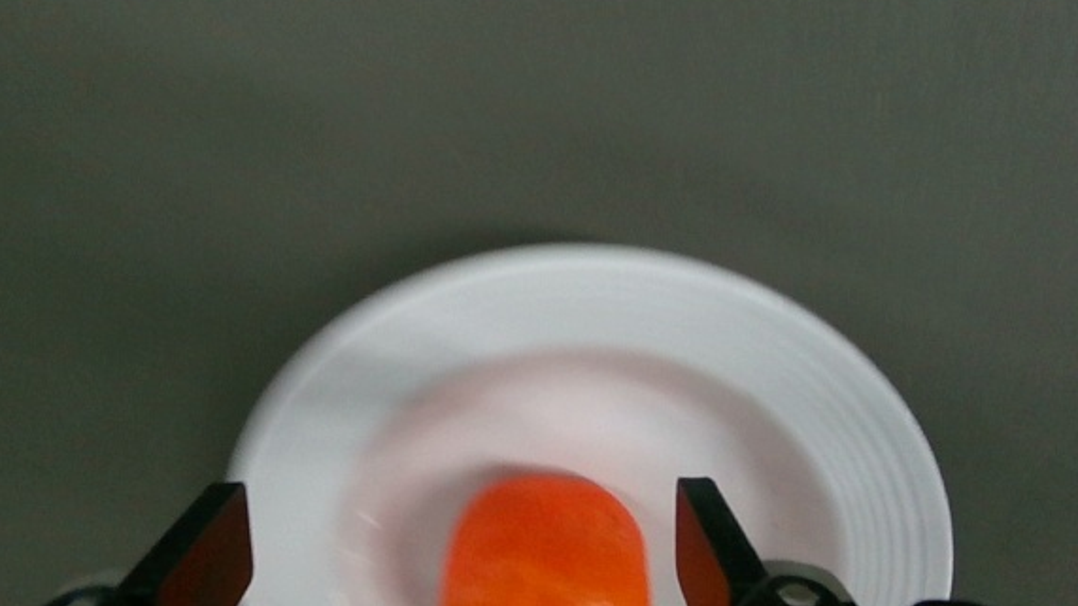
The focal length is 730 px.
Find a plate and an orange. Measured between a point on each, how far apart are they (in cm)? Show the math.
Plate: at (625, 367), depth ≈ 21.9 cm
Orange: at (546, 572), depth ≈ 18.9 cm
Offset across the image ≈ 5.5 cm
Depth offset = 21.9 - 18.9 = 3.0 cm
Distance = sqrt(offset across the image^2 + depth offset^2) = sqrt(5.5^2 + 3.0^2) = 6.3 cm
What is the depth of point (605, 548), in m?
0.198
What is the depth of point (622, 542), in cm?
20.5
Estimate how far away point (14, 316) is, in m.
0.249
